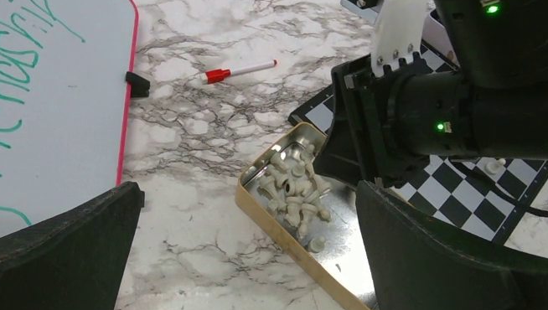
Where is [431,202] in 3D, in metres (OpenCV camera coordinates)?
(0.187, 0.056, 0.434)

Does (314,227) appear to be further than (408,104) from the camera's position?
Yes

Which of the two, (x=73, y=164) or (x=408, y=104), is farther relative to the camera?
(x=73, y=164)

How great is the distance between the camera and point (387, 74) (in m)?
0.250

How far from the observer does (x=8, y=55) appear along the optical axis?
303mm

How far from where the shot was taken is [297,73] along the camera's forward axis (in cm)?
51.8

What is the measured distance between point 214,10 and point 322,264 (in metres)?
0.402

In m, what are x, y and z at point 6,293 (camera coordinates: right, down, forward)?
(-0.052, 0.027, 0.070)

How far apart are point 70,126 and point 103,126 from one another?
40 mm

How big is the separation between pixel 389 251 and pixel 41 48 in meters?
0.364

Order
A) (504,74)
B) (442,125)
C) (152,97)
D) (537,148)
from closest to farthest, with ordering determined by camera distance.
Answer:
(504,74)
(537,148)
(442,125)
(152,97)

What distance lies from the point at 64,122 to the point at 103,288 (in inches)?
10.79

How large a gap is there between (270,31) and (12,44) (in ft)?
1.123

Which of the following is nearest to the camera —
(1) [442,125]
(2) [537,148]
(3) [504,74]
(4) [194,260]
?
(3) [504,74]

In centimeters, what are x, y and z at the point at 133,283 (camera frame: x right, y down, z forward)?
(-13.6, 12.5, 35.1)

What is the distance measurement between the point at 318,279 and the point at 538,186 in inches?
12.75

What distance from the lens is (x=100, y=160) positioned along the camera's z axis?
0.360m

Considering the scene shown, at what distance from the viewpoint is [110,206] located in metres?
0.118

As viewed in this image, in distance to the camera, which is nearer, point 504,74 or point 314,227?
point 504,74

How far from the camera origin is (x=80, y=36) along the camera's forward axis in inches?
15.06

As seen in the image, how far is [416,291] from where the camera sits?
9.5cm

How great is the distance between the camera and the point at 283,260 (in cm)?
38.7

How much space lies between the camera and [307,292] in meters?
0.376
